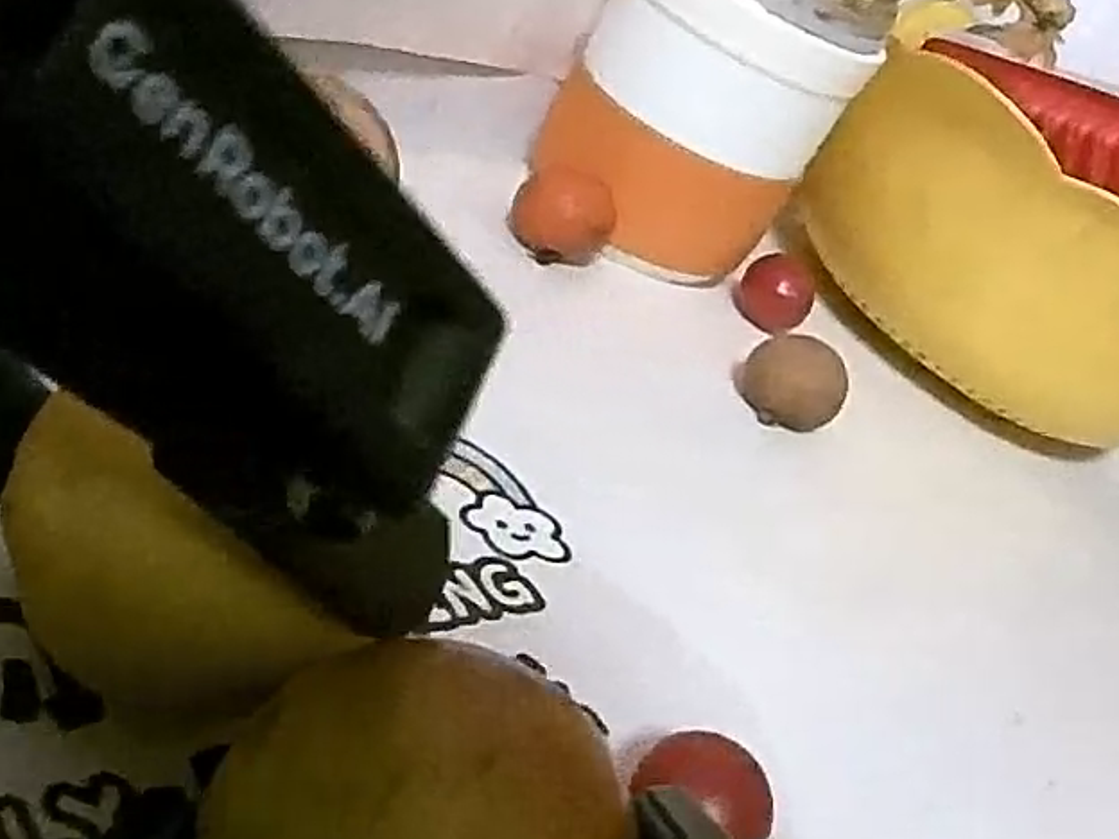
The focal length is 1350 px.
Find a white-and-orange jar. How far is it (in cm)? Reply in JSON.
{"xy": [705, 88], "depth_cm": 36.9}
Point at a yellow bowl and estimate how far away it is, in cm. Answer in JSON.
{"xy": [1033, 291], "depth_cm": 38.6}
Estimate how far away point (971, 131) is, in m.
0.371
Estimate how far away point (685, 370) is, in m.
0.369
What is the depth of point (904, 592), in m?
0.328
